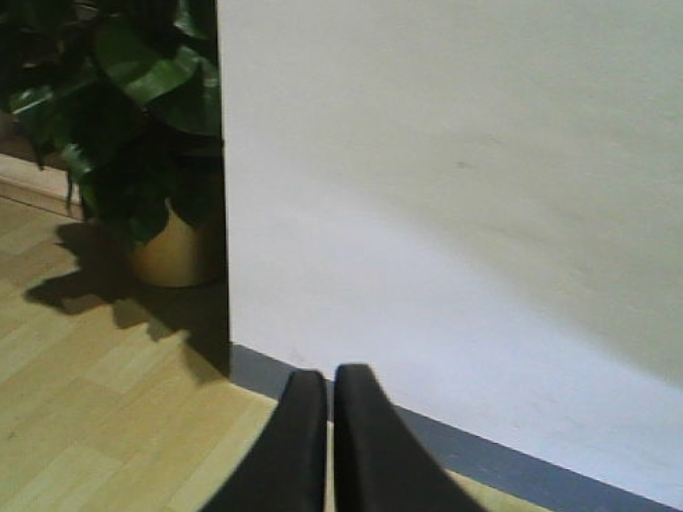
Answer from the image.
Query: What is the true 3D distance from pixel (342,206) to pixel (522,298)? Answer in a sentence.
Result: They're about 33.0 cm apart.
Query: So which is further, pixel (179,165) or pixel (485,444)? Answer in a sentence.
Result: I'd go with pixel (179,165).
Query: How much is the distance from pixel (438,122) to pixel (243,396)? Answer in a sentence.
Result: I get 76.9 cm.
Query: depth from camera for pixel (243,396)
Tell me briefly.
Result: Maybe 147.9 cm.
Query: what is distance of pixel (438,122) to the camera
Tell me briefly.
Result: Depth: 102.0 cm.
